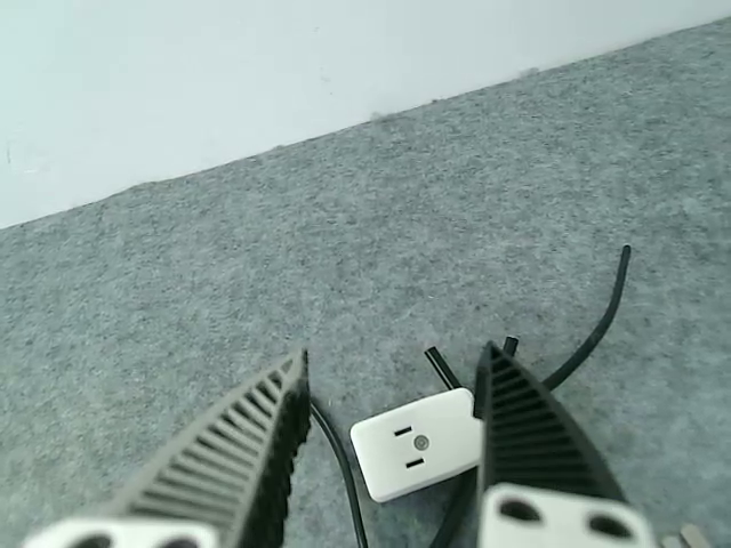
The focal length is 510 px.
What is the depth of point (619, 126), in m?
0.34
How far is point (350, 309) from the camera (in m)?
0.27
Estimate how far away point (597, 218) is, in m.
0.29
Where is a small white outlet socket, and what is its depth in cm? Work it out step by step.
Location: (425, 442)
Endpoints: (406, 404), (434, 482)
Apparent size = √((434 - 406)² + (482 - 404)²) = 83 px
True size ≈ 2.9 cm
Depth = focal length · true size / apparent size = 510 · 2.9 / 83 = 17.8 cm
